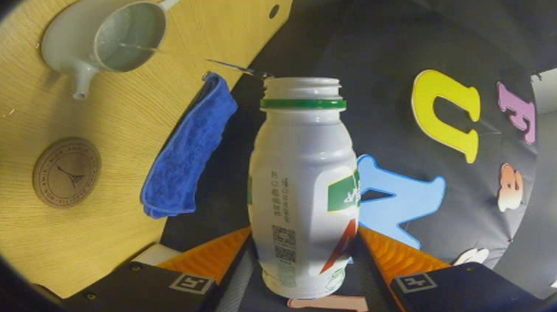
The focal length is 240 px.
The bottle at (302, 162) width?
about 51 millimetres
